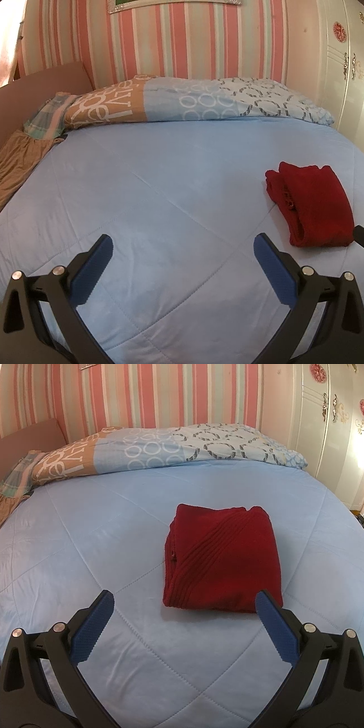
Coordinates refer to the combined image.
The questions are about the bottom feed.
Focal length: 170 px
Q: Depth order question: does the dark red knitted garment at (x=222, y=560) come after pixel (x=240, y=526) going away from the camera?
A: no
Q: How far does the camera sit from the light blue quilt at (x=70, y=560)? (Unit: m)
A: about 0.392 m
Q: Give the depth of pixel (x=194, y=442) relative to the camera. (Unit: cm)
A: about 81.7 cm
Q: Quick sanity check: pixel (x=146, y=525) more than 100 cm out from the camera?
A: no
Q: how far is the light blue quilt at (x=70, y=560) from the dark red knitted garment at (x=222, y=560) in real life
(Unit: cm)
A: about 37.8 cm
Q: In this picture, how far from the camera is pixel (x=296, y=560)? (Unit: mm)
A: about 365 mm
